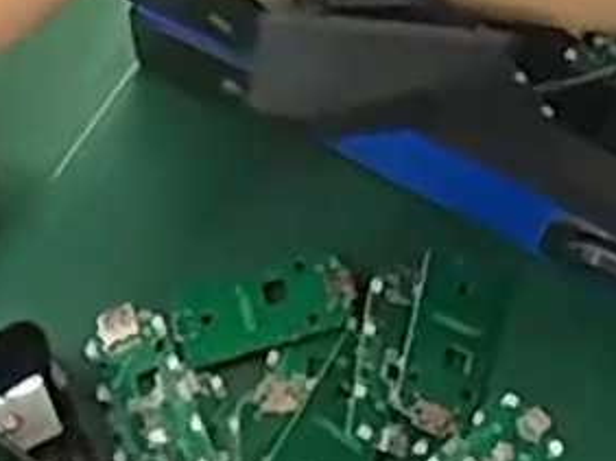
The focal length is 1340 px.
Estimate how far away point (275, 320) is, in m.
0.460
